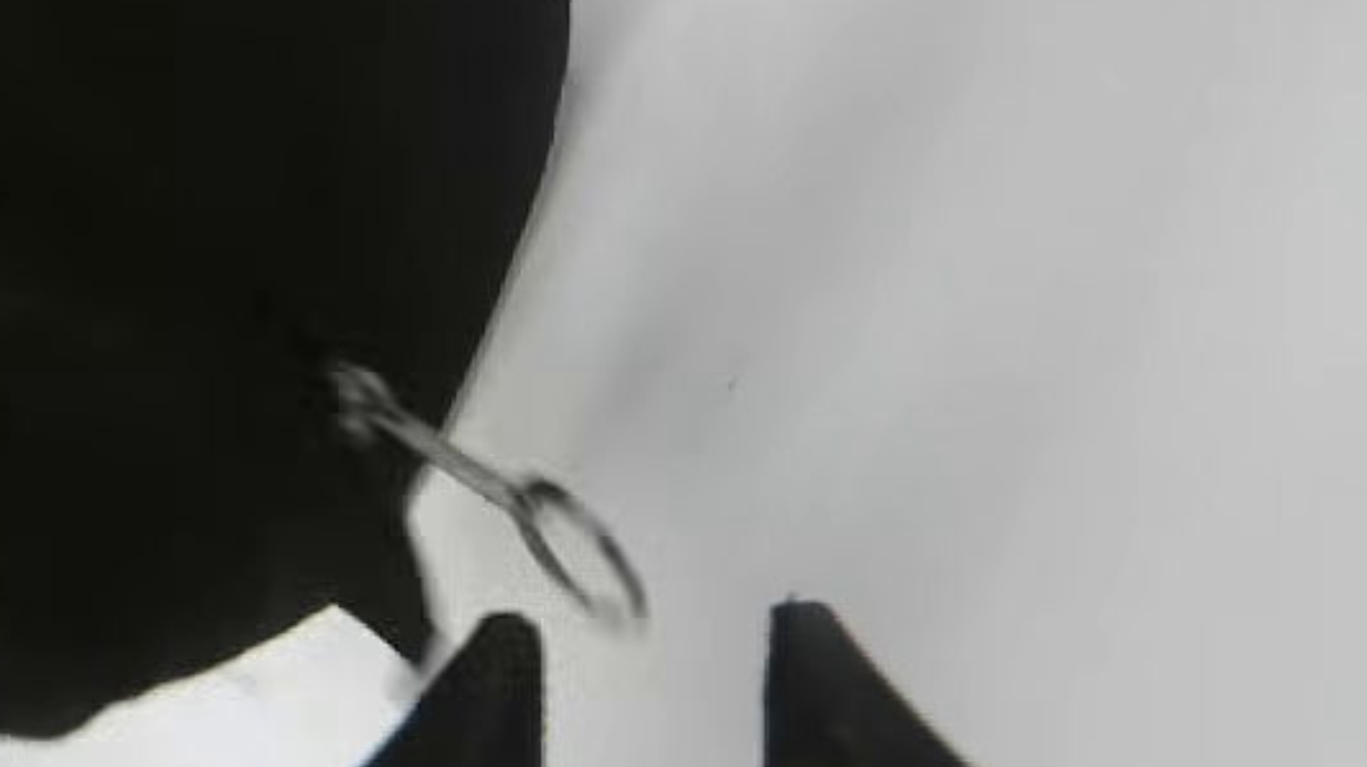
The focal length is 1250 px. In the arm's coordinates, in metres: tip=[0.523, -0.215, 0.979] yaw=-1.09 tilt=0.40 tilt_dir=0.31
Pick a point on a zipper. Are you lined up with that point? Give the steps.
Zipper: at (488, 491)
Going straight down, the gripper lands at: (592, 523)
Offset right in the picture ≈ -0.026 m
Offset up in the picture ≈ 0.009 m
Picture right, in the arm's axes = (cos(yaw), sin(yaw)) = (cos(-1.09), sin(-1.09)) = (0.462, -0.887)
Picture up, in the arm's axes = (-sin(yaw), cos(yaw)) = (0.887, 0.462)
Move = offset right × picture right + offset up × picture up = -0.026 × (0.462, -0.887) + 0.009 × (0.887, 0.462) = (-0.004, 0.027) m
Goal = tip + move = (0.523, -0.215) + (-0.004, 0.027) = (0.519, -0.188) m
Distance to move = √((-0.004)² + 0.027²) = 0.027 m
Lined up (within 0.02 m)? 0.027 ≥ 0.02, so no
